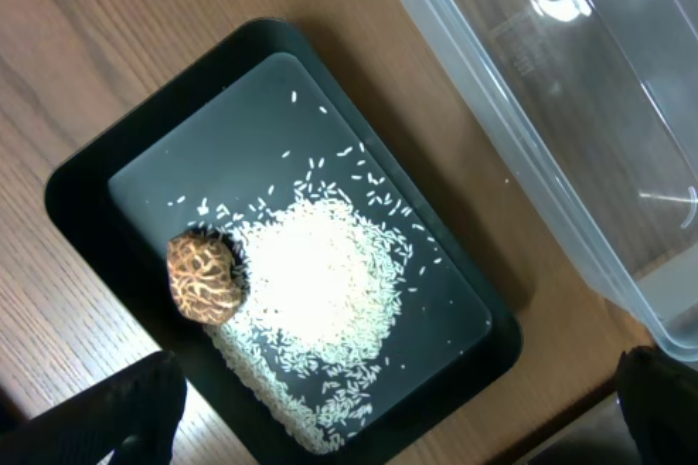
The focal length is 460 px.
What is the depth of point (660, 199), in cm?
33.9
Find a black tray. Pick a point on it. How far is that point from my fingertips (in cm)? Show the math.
Where the fingertips would meet: at (398, 373), depth: about 9.5 cm
Black tray: at (121, 182), depth: about 31.2 cm
Forward = object depth - fingertip depth = 31.2 - 9.5 = 21.7 cm
Right of the fingertips: about -19.2 cm
Down from the fingertips: about -5.3 cm
Distance = sqrt(forward^2 + right^2 + down^2) = sqrt(21.7^2 + (-19.2)^2 + (-5.3)^2) = 29.5 cm
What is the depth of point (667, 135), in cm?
33.4
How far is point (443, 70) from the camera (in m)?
0.323
